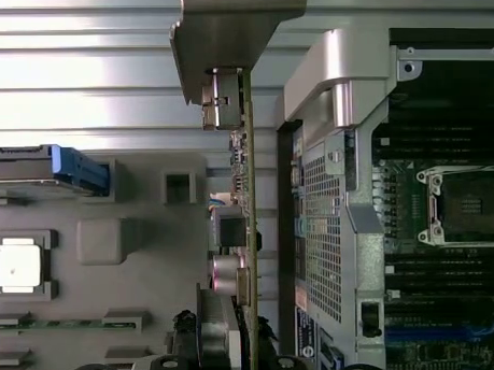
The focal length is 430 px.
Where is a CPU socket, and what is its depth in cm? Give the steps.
Position in the image: (473, 199)
Edges: (469, 167), (469, 246)
Size in the image = 246 - 167 = 79 px
True size: about 7.4 cm
Depth = focal length * true size / size in the image = 430 * 7.4 / 79 = 40.3 cm
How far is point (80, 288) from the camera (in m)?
0.402
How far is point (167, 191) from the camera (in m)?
0.370
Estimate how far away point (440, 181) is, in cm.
38.6
